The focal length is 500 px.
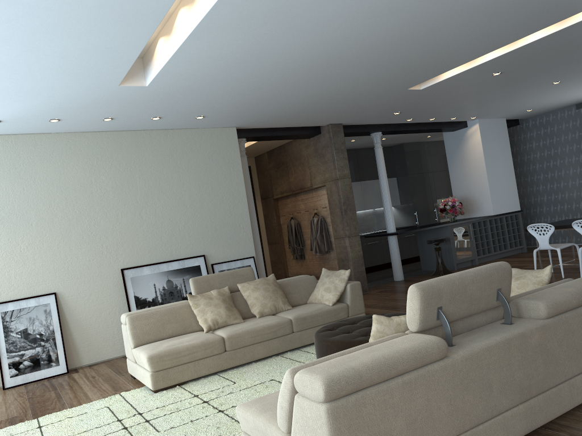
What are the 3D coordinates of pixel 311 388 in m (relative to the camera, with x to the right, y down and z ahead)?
(0.09, 0.74, 2.18)

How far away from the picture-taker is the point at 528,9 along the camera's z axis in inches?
184

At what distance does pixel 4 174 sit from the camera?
611cm

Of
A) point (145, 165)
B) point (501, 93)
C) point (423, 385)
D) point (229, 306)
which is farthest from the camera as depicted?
point (501, 93)

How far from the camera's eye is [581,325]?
304 centimetres

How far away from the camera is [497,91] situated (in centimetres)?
814

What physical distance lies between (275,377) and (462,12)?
3671 millimetres

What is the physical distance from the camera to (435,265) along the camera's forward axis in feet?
34.1

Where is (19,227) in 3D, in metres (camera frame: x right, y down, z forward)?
(-3.31, 0.12, 6.14)

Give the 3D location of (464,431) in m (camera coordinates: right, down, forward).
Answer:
(0.85, 1.05, 2.47)

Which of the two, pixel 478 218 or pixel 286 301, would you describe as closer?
pixel 286 301

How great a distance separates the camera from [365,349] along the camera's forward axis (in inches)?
96.4

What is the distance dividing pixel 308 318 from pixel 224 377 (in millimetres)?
1154

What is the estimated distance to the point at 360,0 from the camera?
389cm

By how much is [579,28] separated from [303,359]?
4601 mm

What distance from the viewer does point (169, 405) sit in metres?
4.22

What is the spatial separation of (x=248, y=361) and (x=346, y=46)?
10.8 feet

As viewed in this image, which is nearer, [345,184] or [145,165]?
[145,165]

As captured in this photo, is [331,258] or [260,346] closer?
[260,346]

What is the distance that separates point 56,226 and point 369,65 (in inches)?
169

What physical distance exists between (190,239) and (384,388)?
5327 millimetres

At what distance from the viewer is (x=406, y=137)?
38.6ft

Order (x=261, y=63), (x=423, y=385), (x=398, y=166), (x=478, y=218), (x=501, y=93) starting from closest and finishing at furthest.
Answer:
(x=423, y=385), (x=261, y=63), (x=501, y=93), (x=478, y=218), (x=398, y=166)
